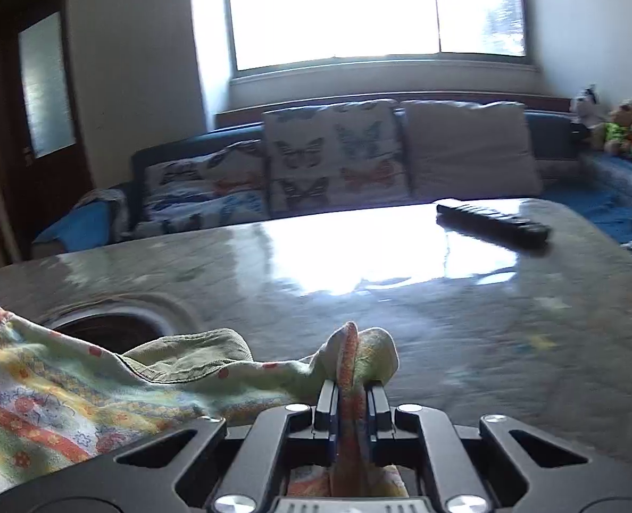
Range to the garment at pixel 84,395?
about 19 centimetres
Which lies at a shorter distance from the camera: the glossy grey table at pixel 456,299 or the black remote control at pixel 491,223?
the glossy grey table
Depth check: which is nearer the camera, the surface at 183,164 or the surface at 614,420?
the surface at 614,420
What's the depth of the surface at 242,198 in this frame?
about 170 centimetres
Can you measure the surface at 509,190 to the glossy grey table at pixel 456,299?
about 149 centimetres
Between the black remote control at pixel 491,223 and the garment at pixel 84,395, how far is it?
about 45 centimetres
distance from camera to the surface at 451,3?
about 219 centimetres
